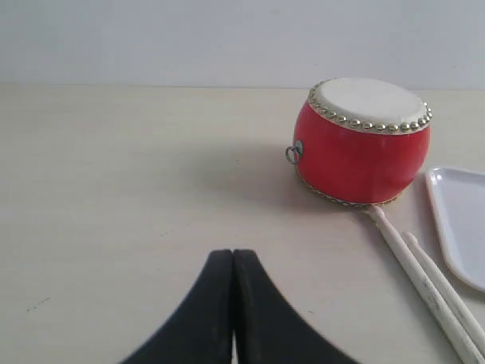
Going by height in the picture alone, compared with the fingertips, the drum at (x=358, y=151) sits higher.
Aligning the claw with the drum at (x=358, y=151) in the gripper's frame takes 12.2 cm right and 3.9 cm down.
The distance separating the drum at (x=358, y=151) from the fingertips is 28.7 cm.
